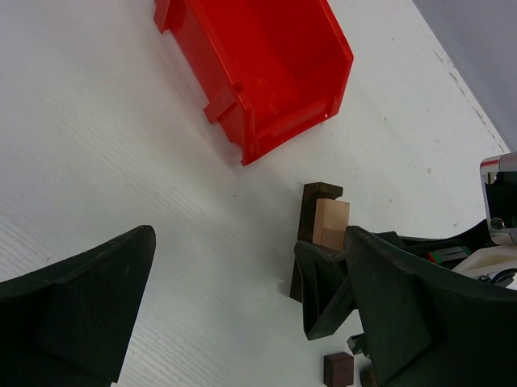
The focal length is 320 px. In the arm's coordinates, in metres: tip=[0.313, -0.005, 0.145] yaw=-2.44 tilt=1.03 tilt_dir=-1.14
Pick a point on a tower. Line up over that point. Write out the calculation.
Tower: at (327, 226)
Going straight down, the gripper lands at: (185, 243)
Gap right in the image ≈ 0.125 m
Gap up in the image ≈ 0.016 m
Image right, in the arm's axes = (cos(yaw), sin(yaw)) = (cos(-2.44), sin(-2.44)) = (-0.764, -0.645)
Image up, in the arm's axes = (-sin(yaw), cos(yaw)) = (0.645, -0.764)
Move = gap right * image right + gap up * image up = 0.125 * (-0.764, -0.645) + 0.016 * (0.645, -0.764) = (-0.085, -0.093) m
New position = tip + move = (0.313, -0.005) + (-0.085, -0.093) = (0.228, -0.098) m
Distance to move = sqrt((-0.085)^2 + (-0.093)^2) = 0.126 m
Lined up before the move (within 0.02 m)? 0.126 >= 0.02, so no
